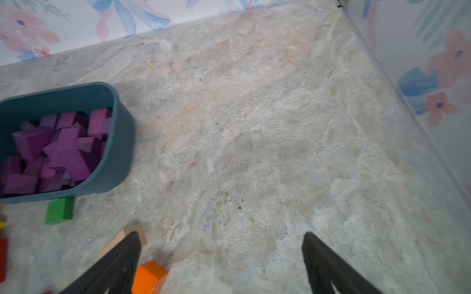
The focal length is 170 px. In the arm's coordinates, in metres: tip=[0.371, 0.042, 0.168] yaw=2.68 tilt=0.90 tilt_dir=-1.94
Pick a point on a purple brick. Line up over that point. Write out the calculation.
Purple brick: pixel (32, 140)
Spot straight below the gripper: (239, 234)
Error right in the picture ≈ -0.333 m
Error up in the picture ≈ 0.128 m
Picture right, in the arm's axes = (cos(yaw), sin(yaw)) = (cos(2.68), sin(2.68)) = (-0.895, 0.445)
Picture up, in the arm's axes = (-sin(yaw), cos(yaw)) = (-0.445, -0.895)
Move = error right · picture right + error up · picture up = -0.333 · (-0.895, 0.445) + 0.128 · (-0.445, -0.895) = (0.241, -0.263) m
New position = tip + move = (0.371, 0.042) + (0.241, -0.263) = (0.612, -0.221) m
Length of the move = √(0.241² + (-0.263)²) = 0.357 m
Lined up before the move (within 0.02 m)? 0.357 ≥ 0.02, so no
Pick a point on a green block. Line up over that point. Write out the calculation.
Green block: pixel (61, 206)
Spot straight below the gripper: (239, 234)
Error right in the picture ≈ -0.274 m
Error up in the picture ≈ 0.035 m
Picture right, in the arm's axes = (cos(yaw), sin(yaw)) = (cos(2.68), sin(2.68)) = (-0.895, 0.445)
Picture up, in the arm's axes = (-sin(yaw), cos(yaw)) = (-0.445, -0.895)
Move = error right · picture right + error up · picture up = -0.274 · (-0.895, 0.445) + 0.035 · (-0.445, -0.895) = (0.230, -0.153) m
New position = tip + move = (0.371, 0.042) + (0.230, -0.153) = (0.601, -0.111) m
Length of the move = √(0.230² + (-0.153)²) = 0.276 m
Lined up before the move (within 0.02 m)? 0.276 ≥ 0.02, so no
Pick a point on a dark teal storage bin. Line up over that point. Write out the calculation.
Dark teal storage bin: pixel (85, 97)
Spot straight below the gripper: (239, 234)
Error right in the picture ≈ -0.246 m
Error up in the picture ≈ 0.191 m
Picture right, in the arm's axes = (cos(yaw), sin(yaw)) = (cos(2.68), sin(2.68)) = (-0.895, 0.445)
Picture up, in the arm's axes = (-sin(yaw), cos(yaw)) = (-0.445, -0.895)
Move = error right · picture right + error up · picture up = -0.246 · (-0.895, 0.445) + 0.191 · (-0.445, -0.895) = (0.135, -0.280) m
New position = tip + move = (0.371, 0.042) + (0.135, -0.280) = (0.506, -0.238) m
Length of the move = √(0.135² + (-0.280)²) = 0.311 m
Lined up before the move (within 0.02 m)? 0.311 ≥ 0.02, so no
